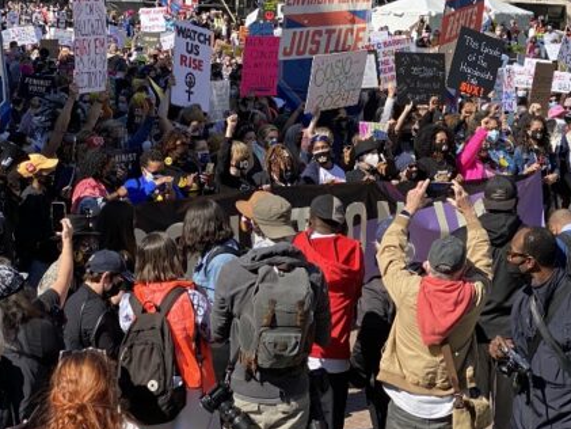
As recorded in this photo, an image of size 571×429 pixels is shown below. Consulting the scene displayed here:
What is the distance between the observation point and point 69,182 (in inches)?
416

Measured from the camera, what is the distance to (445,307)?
6126 millimetres

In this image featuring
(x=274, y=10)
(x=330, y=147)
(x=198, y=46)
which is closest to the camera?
(x=330, y=147)

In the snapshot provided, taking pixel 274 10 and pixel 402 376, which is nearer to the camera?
pixel 402 376

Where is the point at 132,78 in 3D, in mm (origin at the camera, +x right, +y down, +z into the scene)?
(-2287, -2035, 21099)

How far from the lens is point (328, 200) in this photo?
6966 millimetres

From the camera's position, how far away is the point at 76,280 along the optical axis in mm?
7272

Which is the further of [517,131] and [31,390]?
[517,131]

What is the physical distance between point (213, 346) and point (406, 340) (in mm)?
1231

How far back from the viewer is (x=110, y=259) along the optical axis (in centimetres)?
631

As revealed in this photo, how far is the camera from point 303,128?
13.8m

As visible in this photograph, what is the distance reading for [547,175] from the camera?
43.3 ft

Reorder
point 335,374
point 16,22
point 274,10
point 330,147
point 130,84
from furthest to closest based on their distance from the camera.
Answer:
1. point 274,10
2. point 16,22
3. point 130,84
4. point 330,147
5. point 335,374

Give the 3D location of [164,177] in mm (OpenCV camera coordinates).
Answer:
(-834, -258, 9753)

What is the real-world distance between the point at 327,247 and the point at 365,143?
482 centimetres

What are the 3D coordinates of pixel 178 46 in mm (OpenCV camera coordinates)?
(-1073, -1680, 14154)

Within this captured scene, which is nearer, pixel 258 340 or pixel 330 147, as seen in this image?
pixel 258 340

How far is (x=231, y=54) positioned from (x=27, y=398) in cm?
2532

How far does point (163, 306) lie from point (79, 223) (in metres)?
1.06

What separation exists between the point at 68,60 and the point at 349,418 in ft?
52.2

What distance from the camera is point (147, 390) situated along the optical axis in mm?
6023

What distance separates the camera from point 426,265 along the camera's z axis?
6387 millimetres

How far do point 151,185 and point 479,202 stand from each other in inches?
93.4
